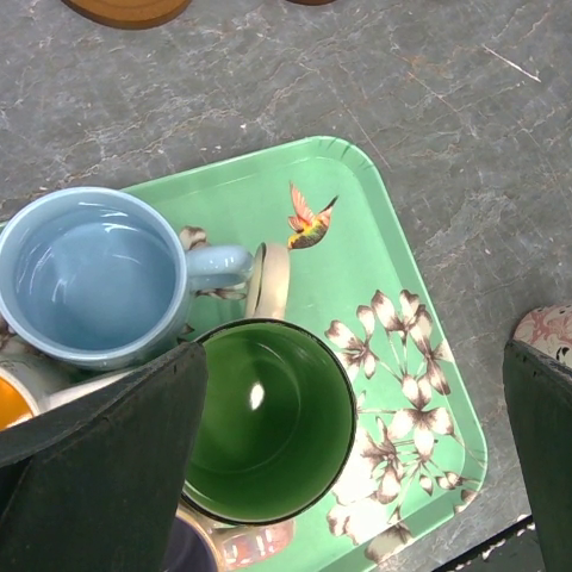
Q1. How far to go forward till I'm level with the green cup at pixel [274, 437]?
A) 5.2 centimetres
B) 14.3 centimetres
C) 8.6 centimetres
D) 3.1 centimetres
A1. A

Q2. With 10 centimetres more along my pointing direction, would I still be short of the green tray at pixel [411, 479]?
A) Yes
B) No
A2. B

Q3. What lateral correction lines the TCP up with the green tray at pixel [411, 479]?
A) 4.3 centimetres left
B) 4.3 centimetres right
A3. B

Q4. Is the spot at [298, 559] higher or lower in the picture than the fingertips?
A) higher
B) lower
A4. B

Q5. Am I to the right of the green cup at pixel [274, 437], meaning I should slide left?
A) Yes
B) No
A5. A

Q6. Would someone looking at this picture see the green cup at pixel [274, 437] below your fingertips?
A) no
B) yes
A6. B

